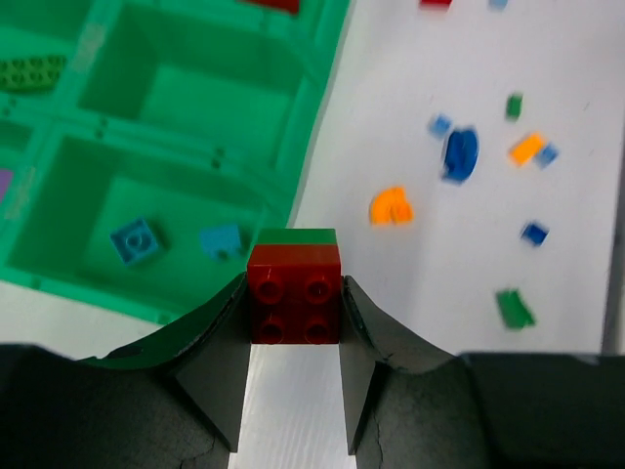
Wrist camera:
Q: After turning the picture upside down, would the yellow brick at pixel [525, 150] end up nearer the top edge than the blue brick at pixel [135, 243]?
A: no
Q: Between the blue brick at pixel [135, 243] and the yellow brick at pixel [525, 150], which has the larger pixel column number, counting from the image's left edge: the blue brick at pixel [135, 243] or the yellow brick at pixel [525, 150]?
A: the yellow brick
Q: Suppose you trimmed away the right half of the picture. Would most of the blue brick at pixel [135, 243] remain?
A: yes
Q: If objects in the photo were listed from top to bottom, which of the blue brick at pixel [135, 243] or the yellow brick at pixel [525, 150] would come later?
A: the blue brick
